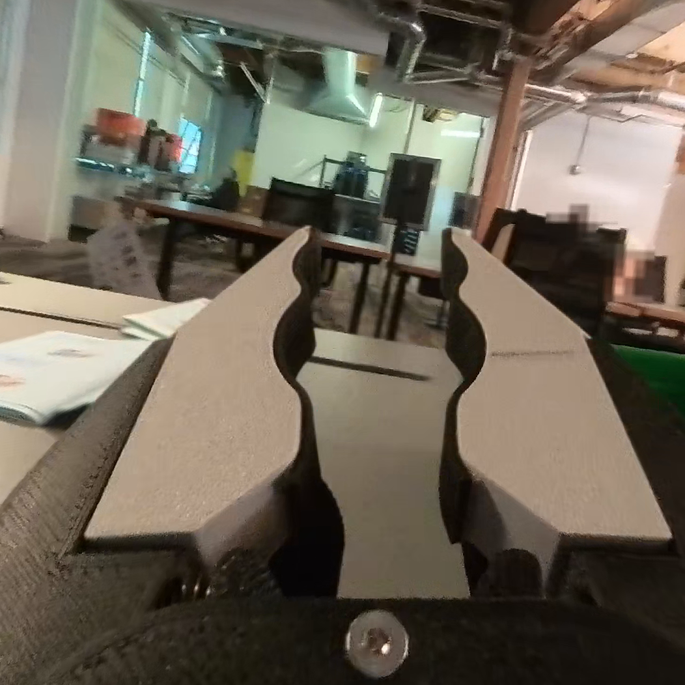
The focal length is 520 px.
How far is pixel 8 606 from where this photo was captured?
0.210ft

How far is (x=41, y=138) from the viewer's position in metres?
4.941

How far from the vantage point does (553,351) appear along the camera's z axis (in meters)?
0.089

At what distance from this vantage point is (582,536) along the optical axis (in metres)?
0.064

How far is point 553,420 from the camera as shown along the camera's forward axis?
7.8 centimetres

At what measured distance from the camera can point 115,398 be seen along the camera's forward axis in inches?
3.45

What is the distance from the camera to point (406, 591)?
266 millimetres

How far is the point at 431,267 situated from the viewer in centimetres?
240.4

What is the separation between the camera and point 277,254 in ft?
0.394
